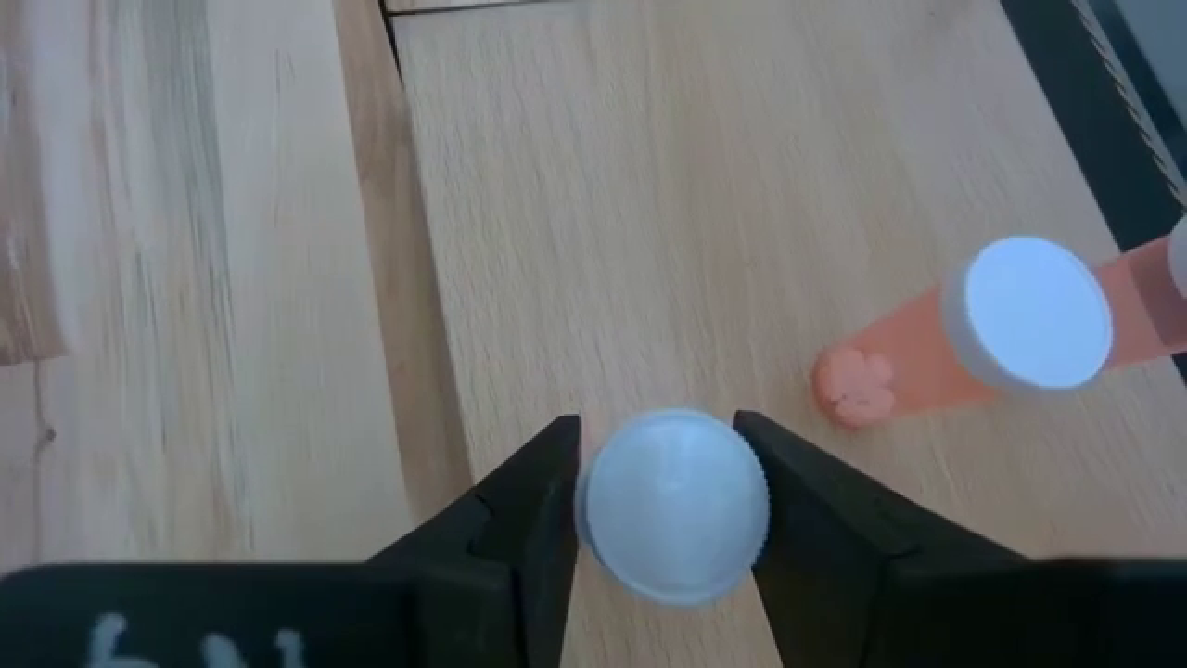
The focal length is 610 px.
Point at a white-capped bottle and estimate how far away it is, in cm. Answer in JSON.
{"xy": [672, 505], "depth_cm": 7.9}
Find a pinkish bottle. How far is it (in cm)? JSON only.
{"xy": [965, 344], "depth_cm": 9.7}
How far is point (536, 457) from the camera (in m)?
0.086
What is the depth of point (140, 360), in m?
0.182
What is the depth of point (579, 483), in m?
0.091
